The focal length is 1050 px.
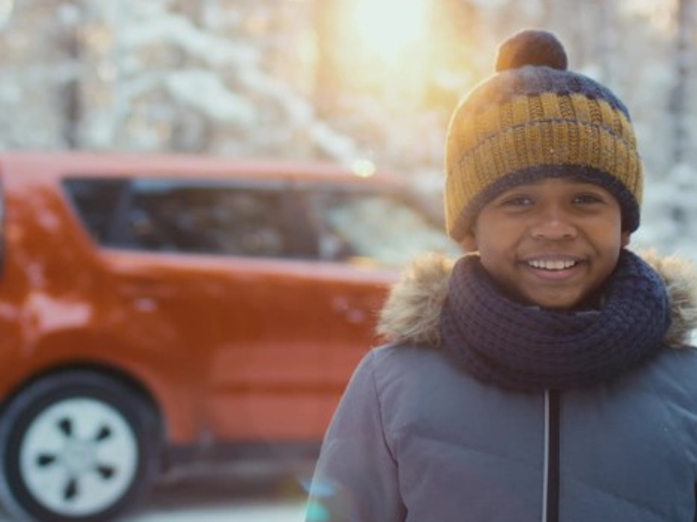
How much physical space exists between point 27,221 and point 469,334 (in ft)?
12.1

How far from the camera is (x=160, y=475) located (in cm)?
563

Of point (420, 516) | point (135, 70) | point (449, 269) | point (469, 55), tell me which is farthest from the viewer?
point (135, 70)

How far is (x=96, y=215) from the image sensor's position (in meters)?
5.21

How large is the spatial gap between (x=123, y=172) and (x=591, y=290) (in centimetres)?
378

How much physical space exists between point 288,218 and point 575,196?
363 cm

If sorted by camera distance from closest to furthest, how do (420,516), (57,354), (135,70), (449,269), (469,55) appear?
(420,516)
(449,269)
(57,354)
(469,55)
(135,70)

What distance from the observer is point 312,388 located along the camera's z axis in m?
5.19

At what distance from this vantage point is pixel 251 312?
203 inches

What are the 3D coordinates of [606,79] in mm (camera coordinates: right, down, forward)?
(4460, -3132, 18144)

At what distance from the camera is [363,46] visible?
8.84 m

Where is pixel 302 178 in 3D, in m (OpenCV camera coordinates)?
(-0.24, -0.43, 5.49)

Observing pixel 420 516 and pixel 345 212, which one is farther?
pixel 345 212

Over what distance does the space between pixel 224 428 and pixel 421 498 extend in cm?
350

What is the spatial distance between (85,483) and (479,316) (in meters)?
3.57

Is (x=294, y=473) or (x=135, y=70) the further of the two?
(x=135, y=70)

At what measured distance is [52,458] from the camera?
4.89 m

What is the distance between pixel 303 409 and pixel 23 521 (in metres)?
1.41

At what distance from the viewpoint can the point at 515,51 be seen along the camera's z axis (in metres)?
1.96

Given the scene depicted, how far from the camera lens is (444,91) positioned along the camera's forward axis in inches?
331

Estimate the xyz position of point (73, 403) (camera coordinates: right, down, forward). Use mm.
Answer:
(-1292, 670, 4950)

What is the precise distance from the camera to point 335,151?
8.99 m

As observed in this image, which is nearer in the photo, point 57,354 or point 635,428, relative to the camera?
point 635,428
